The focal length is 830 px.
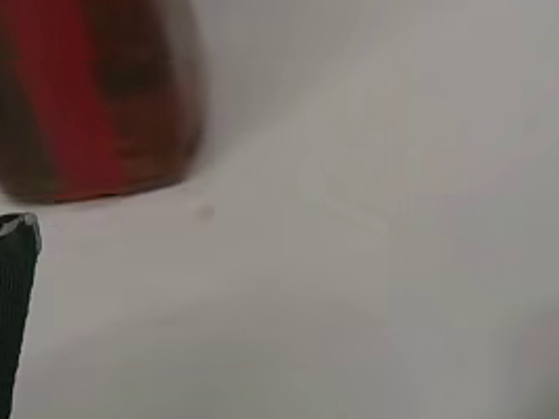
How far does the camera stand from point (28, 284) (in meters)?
0.099

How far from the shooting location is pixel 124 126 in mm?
152

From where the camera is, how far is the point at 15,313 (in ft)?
0.307

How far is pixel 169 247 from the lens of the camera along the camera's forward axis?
0.513 ft

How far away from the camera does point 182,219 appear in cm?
16.1

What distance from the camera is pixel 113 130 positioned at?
15.2cm

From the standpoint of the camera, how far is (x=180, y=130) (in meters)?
0.162
